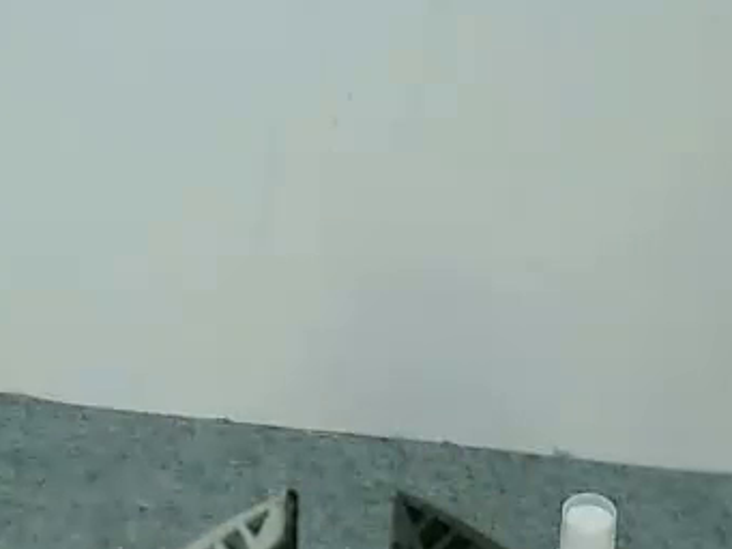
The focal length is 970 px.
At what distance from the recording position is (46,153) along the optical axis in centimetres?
47.8

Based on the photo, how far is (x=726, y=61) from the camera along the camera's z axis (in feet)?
1.50

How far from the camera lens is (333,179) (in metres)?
0.48

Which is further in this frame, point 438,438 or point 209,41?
point 438,438

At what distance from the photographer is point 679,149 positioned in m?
0.48

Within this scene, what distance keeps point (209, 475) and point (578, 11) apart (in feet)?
0.97

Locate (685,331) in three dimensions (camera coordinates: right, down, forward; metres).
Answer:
(0.179, 0.031, 0.532)

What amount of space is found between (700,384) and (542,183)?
16.7cm

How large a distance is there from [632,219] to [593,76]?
81 millimetres

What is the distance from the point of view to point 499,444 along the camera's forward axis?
572 millimetres

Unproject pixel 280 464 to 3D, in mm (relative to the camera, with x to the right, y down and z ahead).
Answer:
(-47, 104, 528)

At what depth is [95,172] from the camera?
48.3 cm

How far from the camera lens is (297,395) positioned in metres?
0.55

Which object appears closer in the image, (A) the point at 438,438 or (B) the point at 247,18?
(B) the point at 247,18

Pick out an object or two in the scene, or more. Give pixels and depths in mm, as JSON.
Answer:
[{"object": "plain pale wall", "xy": [423, 123], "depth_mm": 470}]

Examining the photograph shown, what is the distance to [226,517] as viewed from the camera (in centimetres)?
48.4

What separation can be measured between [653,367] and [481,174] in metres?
0.16
